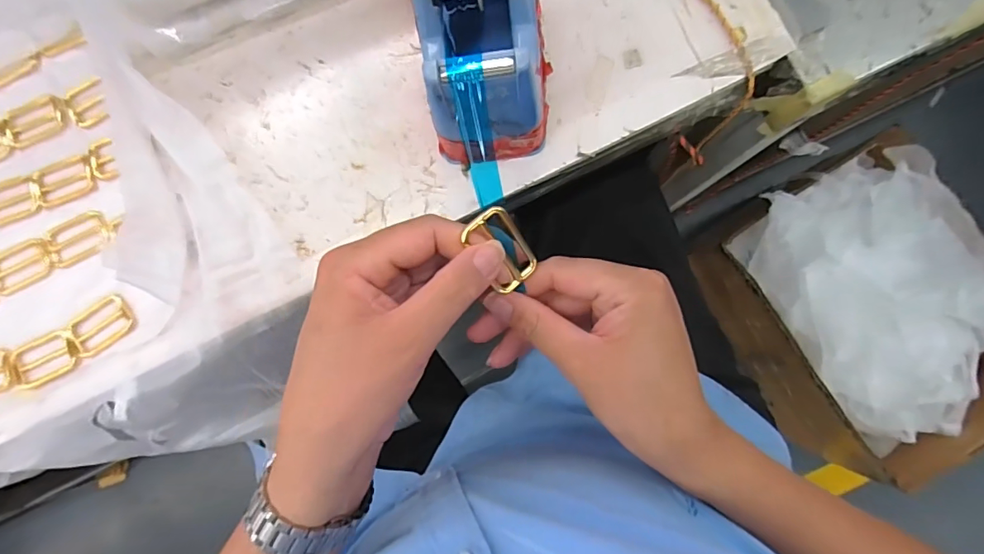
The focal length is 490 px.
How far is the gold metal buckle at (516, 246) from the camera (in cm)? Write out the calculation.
Opposite edges: (474, 218), (524, 291)
True span ≈ 4.8 cm
Span in pixels = √((524 - 474)² + (291 - 218)²) = 88 px
Distance from the camera = focal length × true span / span in pixels = 490 × 4.8 / 88 = 26.7 cm
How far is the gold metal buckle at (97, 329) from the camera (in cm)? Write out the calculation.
Opposite edges: (75, 345), (130, 306)
True span ≈ 4.7 cm
Span in pixels = √((130 - 75)² + (345 - 306)²) = 67 px
Distance from the camera = focal length × true span / span in pixels = 490 × 4.7 / 67 = 34.4 cm
